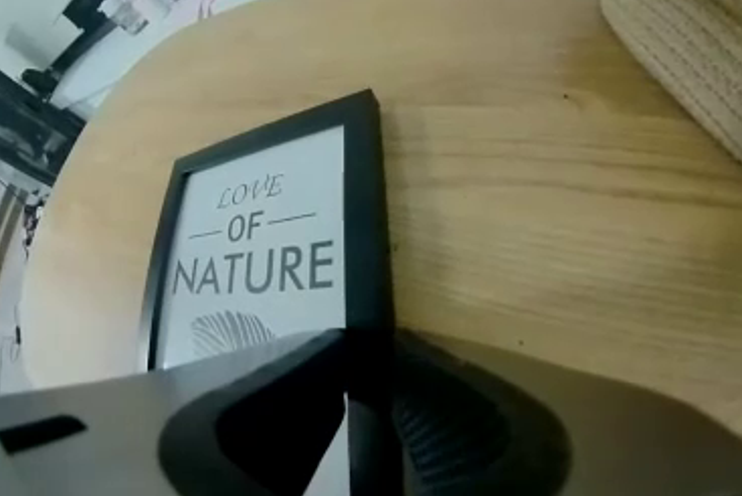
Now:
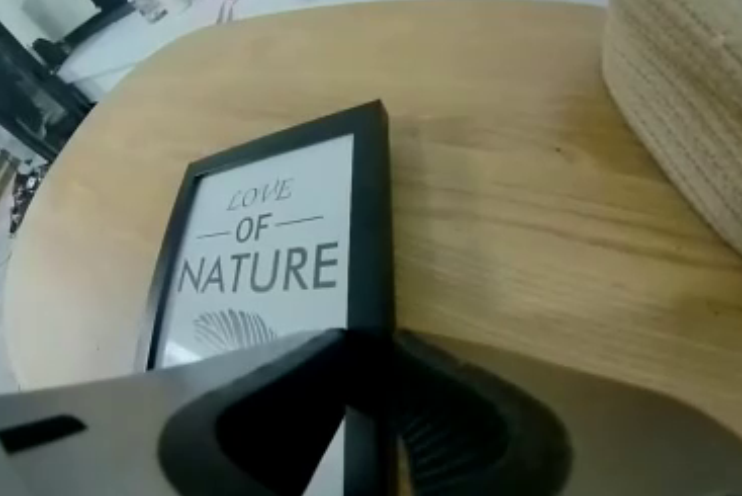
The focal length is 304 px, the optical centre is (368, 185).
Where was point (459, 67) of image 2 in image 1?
[447, 24]
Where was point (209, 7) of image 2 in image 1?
[187, 9]
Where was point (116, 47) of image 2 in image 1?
[103, 65]
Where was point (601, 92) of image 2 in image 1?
[604, 31]
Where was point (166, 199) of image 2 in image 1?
[161, 205]
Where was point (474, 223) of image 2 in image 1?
[482, 188]
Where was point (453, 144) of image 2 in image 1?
[450, 105]
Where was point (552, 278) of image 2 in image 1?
[577, 239]
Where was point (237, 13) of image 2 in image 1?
[215, 9]
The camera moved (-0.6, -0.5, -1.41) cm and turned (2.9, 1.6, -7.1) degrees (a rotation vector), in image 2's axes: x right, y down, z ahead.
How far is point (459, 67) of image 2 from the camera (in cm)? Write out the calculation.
In image 1: (447, 24)
Lens distortion: too large to triangulate
Depth: about 19.7 cm
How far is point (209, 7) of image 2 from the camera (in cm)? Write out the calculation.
In image 1: (187, 9)
Lens distortion: too large to triangulate
Depth: about 63.9 cm
